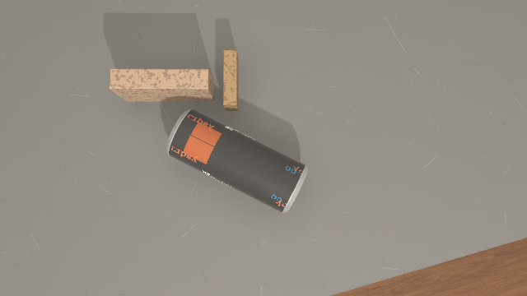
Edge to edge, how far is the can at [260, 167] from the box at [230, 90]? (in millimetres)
16
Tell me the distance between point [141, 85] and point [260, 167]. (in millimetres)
136
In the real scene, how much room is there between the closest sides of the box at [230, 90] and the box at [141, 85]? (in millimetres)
12
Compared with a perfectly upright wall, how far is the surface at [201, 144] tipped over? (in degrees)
83
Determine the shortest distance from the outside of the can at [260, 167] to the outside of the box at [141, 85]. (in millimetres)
13
